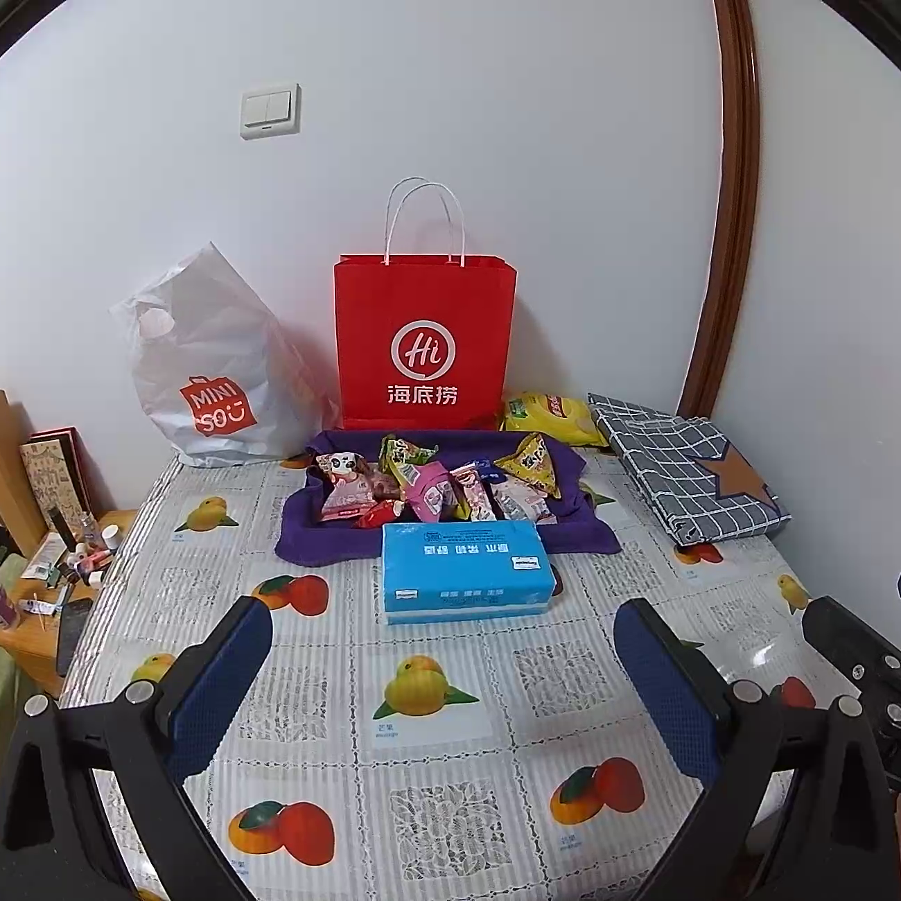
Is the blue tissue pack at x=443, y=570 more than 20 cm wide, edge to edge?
No.
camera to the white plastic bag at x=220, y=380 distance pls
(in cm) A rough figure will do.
Approximately 47 cm.
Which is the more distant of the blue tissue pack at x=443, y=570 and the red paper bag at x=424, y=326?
The red paper bag.
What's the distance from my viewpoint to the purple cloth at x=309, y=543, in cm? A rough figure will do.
Approximately 43 cm.
